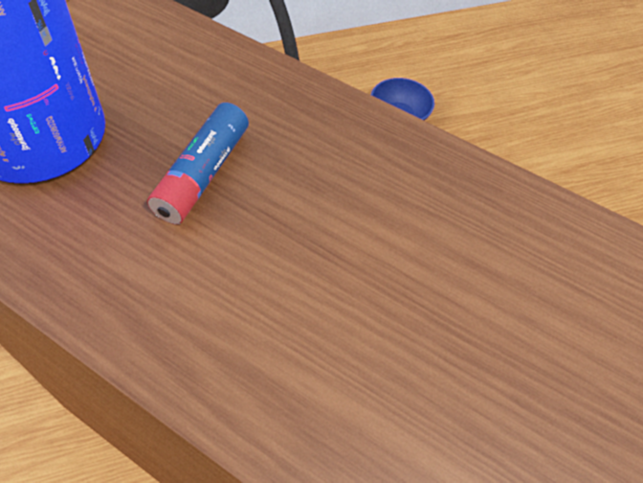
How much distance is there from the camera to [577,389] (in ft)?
0.766

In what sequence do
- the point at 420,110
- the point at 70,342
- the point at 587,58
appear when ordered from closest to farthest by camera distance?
the point at 70,342 → the point at 420,110 → the point at 587,58

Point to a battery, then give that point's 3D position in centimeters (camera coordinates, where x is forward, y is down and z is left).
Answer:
(198,164), at (26.0, -3.5, 5.6)

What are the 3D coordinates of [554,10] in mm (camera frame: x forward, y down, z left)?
(1021, -401, -404)

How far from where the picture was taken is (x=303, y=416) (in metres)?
0.219

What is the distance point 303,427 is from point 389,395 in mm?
36

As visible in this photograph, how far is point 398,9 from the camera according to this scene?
1105 mm

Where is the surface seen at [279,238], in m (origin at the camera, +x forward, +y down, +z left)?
(0.262, -0.002, 0.019)

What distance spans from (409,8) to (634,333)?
3.245 feet

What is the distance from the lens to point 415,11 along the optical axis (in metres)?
1.122

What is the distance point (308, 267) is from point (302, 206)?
34 mm

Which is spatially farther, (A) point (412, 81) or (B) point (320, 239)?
(A) point (412, 81)

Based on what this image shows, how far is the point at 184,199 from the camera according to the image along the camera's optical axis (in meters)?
0.252

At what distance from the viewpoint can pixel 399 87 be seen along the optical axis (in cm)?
86.2

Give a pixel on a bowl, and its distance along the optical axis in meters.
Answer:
[406, 96], 0.865 meters

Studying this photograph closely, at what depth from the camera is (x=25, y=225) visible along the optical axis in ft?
0.842

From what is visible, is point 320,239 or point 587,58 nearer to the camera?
point 320,239

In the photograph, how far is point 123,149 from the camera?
28.4cm

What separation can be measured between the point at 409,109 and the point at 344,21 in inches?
12.83
